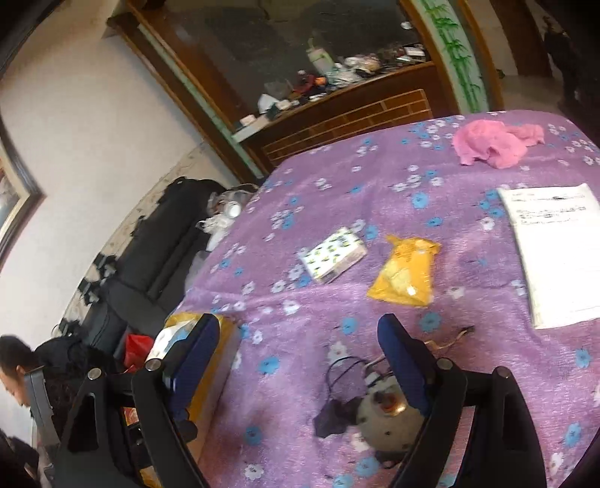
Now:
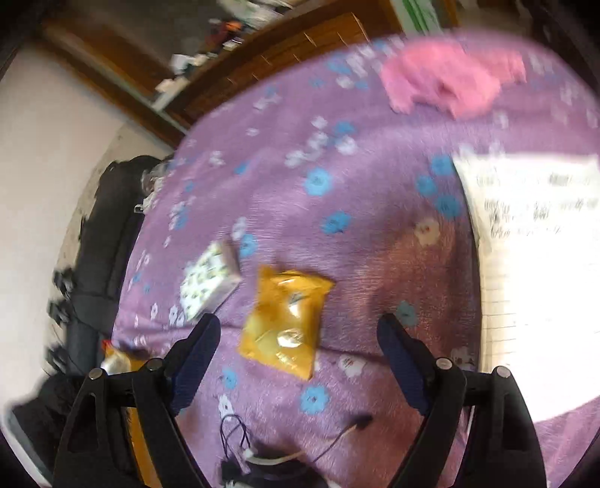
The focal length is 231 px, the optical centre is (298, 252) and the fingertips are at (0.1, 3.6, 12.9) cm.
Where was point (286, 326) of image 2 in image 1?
[416, 265]
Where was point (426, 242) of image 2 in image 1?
[488, 228]
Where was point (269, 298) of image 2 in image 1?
[404, 248]
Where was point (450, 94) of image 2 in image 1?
[495, 152]
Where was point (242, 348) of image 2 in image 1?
[371, 292]
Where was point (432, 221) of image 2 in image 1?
[489, 218]
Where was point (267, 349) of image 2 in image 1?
[400, 283]
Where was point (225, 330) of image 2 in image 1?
[353, 284]
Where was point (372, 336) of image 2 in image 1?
[465, 277]
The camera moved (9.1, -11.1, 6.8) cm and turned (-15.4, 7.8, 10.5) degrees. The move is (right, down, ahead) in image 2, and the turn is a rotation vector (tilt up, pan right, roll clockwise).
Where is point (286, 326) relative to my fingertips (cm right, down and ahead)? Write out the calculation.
In image 1: (416, 265)
Lens distortion: small
With the camera's turn undone = (416, 265) rotated by (15.4, -7.8, -10.5) degrees = (377, 185)
Shift in y = 185 - 326 = -141 px
Pixels from centre = 185 - 252 = -67 px
Depth = (focal length * move down - pixels from centre * move ahead) / shift = (231 * (-11.1) - (-67) * 6.8) / (-141) = (-2564.1 - (-455.6)) / (-141) = -2108.5 / (-141) = 15.0 cm
Right of the camera ~ -0.9 cm
Down from the camera ~ 4.9 cm
Offset = (right, down, depth) - fingertips = (-0.9, 4.9, 15.0) - (0.1, 3.6, 12.9) = (-1.0, 1.3, 2.1) cm
Is that point where the fingertips would close? no
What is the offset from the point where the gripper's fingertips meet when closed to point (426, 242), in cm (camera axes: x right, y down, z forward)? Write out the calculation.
In image 1: (488, 228)
Lens distortion: too large to triangulate
Depth ~ 13.8 cm
Right of the camera ~ 8.6 cm
Down from the camera ~ -0.7 cm
Offset = (right, down, depth) - fingertips = (8.6, -0.7, 13.8) - (0.1, 3.6, 12.9) = (8.5, -4.3, 0.9) cm
Is that point where the fingertips would close? no
